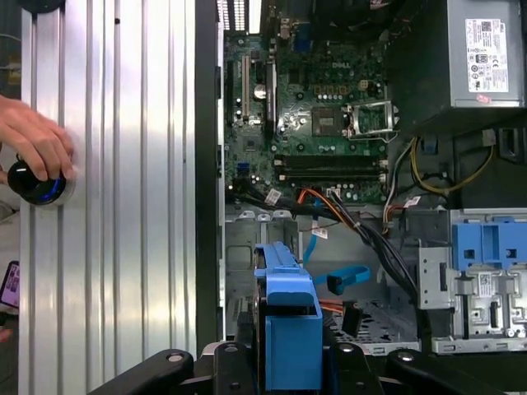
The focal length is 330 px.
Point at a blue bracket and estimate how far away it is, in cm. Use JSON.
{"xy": [293, 333], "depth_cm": 11.5}
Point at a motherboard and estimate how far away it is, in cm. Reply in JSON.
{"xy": [308, 123], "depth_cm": 46.9}
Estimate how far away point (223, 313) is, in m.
0.309
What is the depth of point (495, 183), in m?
0.398
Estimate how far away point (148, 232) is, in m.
0.474
